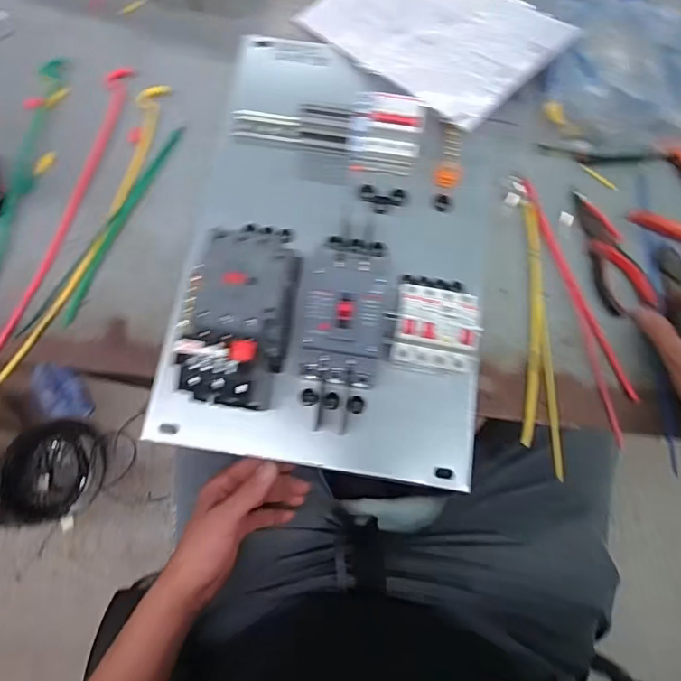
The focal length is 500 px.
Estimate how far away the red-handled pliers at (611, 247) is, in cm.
56.8
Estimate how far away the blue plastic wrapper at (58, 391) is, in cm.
63.2
